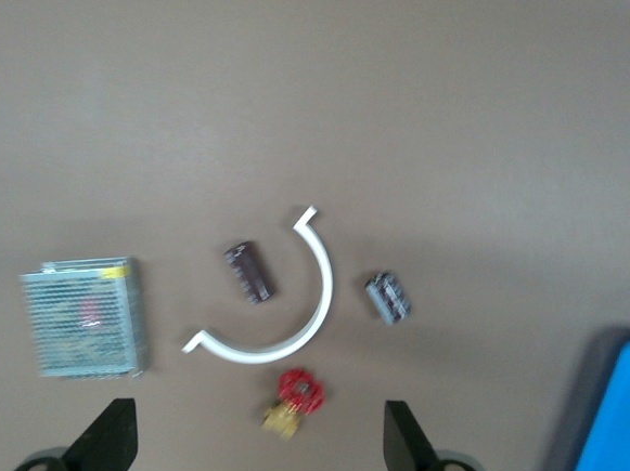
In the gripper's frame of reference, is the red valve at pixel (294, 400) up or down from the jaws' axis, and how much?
9.9 cm down
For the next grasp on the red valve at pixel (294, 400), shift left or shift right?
right
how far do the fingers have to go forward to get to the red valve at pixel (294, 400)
approx. 25.6 cm
